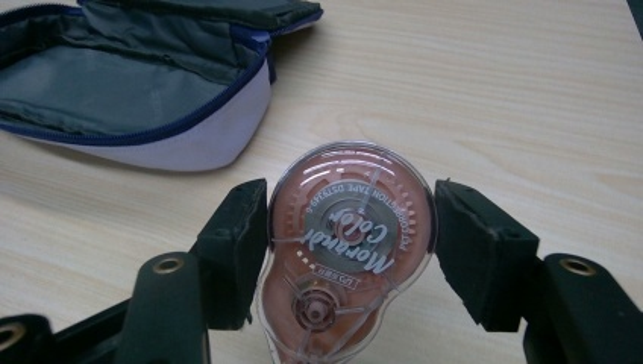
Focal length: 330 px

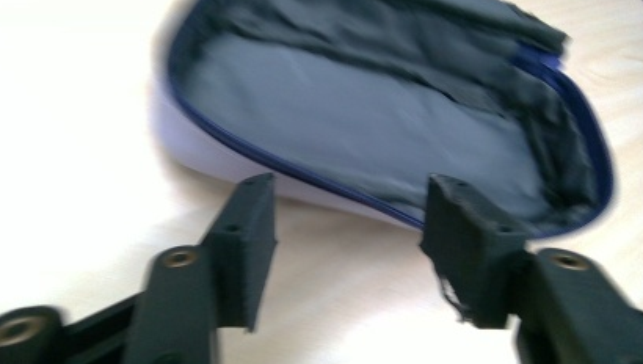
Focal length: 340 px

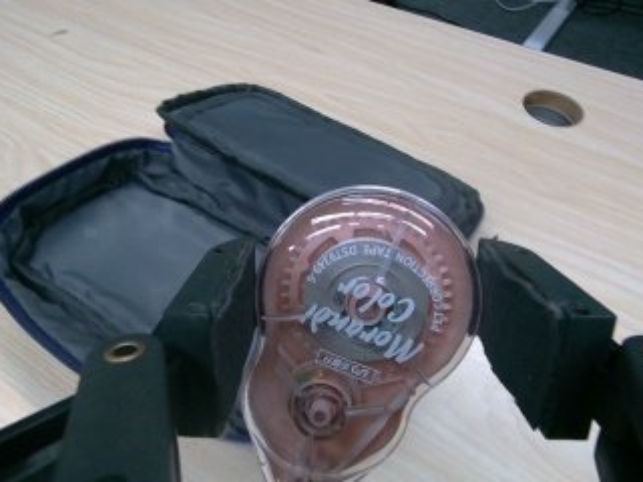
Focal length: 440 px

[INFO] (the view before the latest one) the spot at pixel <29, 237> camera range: 12.5 cm
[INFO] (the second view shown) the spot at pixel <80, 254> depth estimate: 12.7 cm
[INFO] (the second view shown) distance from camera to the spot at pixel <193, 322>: 5.3 cm
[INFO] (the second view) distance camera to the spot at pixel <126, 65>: 16.9 cm
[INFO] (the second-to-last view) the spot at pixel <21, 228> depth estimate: 12.6 cm
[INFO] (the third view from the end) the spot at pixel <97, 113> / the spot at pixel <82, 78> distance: 4.9 cm
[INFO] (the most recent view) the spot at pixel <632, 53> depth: 144.7 cm
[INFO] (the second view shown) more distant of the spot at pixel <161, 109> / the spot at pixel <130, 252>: the spot at pixel <161, 109>
